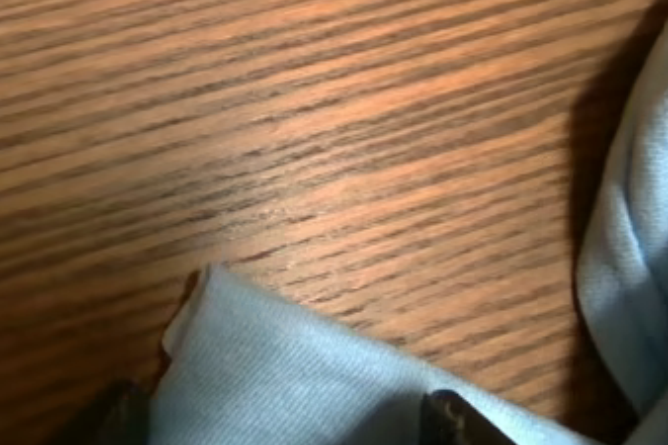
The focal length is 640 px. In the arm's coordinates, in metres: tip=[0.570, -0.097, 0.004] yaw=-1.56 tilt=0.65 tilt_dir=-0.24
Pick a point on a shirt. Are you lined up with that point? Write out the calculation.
Shirt: pixel (305, 404)
Where the gripper would land, going straight down: (276, 411)
Error right in the image ≈ 0.005 m
Error up in the image ≈ 0.001 m
Image right, in the arm's axes = (cos(yaw), sin(yaw)) = (cos(-1.56), sin(-1.56)) = (0.011, -1.000)
Image up, in the arm's axes = (-sin(yaw), cos(yaw)) = (1.000, 0.011)
Move = error right × image right + error up × image up = 0.005 × (0.011, -1.000) + 0.001 × (1.000, 0.011) = (0.001, -0.005) m
Goal = tip + move = (0.570, -0.097) + (0.001, -0.005) = (0.571, -0.102) m
Distance to move = √(0.001² + (-0.005)²) = 0.005 m
Lined up (within 0.02 m)? 0.005 < 0.02, so yes
